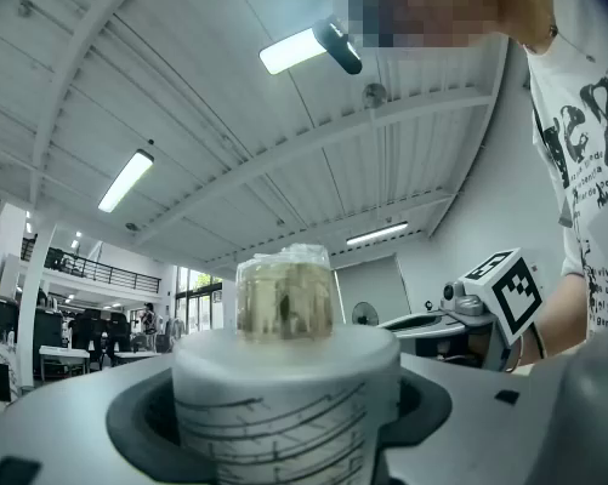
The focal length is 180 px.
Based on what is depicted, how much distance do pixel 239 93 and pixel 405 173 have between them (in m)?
2.603

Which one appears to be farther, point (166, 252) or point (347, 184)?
point (166, 252)

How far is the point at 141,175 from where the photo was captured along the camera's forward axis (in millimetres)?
1446

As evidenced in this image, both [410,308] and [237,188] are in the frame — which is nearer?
[237,188]

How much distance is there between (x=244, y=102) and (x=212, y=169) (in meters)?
0.948

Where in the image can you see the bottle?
[285,424]

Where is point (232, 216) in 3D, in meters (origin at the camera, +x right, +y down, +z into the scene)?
(-1.253, -0.477, 3.088)

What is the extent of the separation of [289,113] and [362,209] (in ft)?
7.736

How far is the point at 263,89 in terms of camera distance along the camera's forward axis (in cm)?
141.1

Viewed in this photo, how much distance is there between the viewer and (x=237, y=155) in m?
2.017

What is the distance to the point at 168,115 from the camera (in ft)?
4.400

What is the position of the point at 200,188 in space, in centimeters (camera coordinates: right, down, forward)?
(-143.1, -78.9, 232.2)

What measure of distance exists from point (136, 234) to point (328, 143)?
378.4cm

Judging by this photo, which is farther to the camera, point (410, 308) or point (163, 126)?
point (410, 308)

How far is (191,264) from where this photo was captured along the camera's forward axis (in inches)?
166.85

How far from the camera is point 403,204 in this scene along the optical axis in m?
3.460

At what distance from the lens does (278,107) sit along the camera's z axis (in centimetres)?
161.1

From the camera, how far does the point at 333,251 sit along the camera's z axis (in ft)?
17.578
